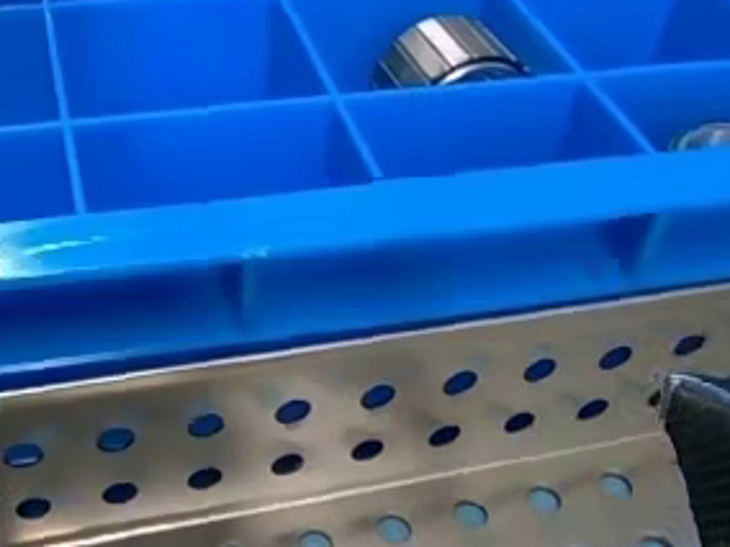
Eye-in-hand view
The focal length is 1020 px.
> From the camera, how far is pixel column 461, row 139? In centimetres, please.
23 cm.
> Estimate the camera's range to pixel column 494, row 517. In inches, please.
8 in.
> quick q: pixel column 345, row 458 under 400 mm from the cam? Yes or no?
Yes.
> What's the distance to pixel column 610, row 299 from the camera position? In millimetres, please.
188 mm.
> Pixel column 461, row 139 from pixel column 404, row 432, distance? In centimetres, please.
8 cm.
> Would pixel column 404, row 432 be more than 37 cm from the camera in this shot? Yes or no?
No.
